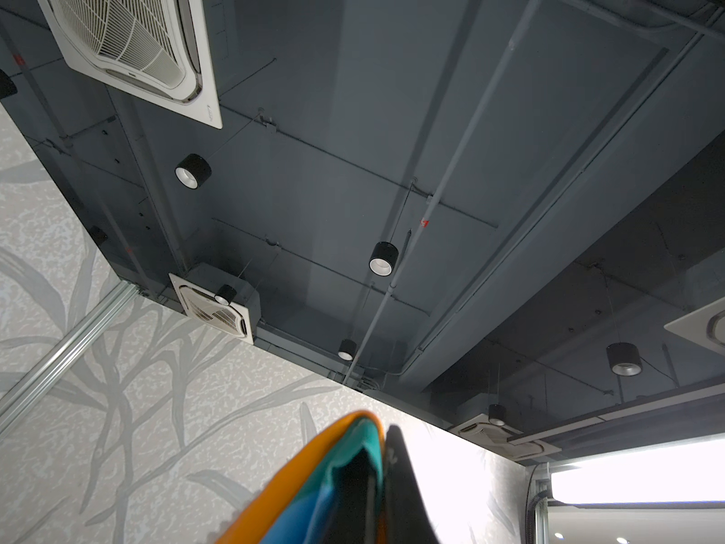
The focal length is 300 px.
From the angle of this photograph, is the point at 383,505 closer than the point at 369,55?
Yes

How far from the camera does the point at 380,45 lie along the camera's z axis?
199.8cm

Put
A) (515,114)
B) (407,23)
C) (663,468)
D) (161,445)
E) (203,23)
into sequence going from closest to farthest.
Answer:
(663,468) < (161,445) < (203,23) < (407,23) < (515,114)

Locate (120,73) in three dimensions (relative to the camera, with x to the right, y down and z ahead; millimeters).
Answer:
(-1328, -1020, 1714)

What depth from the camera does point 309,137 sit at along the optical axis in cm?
261.4

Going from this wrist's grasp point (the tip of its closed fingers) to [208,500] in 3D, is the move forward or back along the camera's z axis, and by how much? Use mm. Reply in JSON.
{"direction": "forward", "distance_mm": 475}

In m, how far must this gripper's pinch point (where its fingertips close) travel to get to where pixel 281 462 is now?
0.634

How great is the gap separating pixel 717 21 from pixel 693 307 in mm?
1358

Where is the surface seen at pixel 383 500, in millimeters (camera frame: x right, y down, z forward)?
(5, 46, 66)

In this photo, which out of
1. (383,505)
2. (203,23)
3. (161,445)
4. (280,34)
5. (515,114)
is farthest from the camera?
(280,34)

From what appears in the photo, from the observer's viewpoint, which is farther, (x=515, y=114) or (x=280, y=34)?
(x=280, y=34)

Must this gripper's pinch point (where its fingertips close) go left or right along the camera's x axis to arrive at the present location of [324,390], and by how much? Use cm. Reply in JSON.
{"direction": "left", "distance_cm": 8.9}

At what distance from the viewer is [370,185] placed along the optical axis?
8.944 feet

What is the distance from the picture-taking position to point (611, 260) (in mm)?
2492

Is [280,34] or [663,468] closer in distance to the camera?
[663,468]

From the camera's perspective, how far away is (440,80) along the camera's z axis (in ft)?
6.652

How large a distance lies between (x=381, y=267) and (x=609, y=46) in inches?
67.65

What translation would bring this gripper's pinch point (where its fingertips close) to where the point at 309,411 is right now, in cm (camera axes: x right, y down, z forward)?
(-12.0, 23.9, 58.7)

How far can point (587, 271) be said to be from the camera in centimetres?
262.3

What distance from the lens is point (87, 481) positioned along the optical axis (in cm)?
54.9

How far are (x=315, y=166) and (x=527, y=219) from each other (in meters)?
1.805

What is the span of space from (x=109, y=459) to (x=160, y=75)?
5.886 feet

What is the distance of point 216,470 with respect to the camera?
59.6 cm

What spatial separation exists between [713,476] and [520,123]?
2.117 meters

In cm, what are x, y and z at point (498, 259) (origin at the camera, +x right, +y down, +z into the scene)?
(106.1, -9.4, 235.1)

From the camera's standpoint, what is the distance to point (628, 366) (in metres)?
1.993

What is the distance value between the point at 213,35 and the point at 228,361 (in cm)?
158.7
